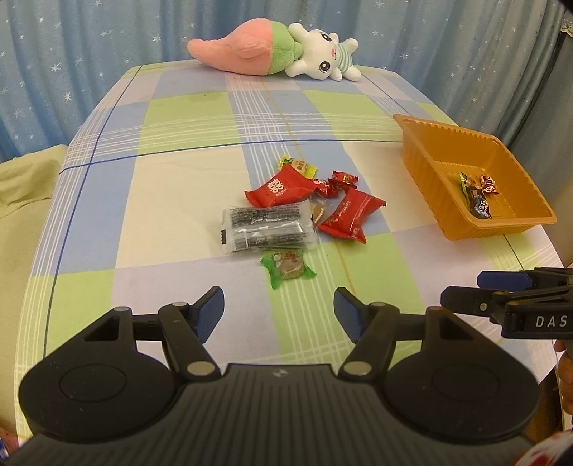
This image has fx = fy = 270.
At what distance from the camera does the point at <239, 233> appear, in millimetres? Close to 239 millimetres.
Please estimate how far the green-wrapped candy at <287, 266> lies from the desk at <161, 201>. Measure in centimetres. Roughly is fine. ~16 centimetres
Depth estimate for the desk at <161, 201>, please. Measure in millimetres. About 280 millimetres from the camera.
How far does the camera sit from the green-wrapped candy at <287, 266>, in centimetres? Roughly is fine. The camera is 23 centimetres from the green-wrapped candy at <287, 266>.
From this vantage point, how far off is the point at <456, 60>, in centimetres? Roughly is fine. That's 69 centimetres.
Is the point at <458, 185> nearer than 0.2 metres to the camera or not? Nope
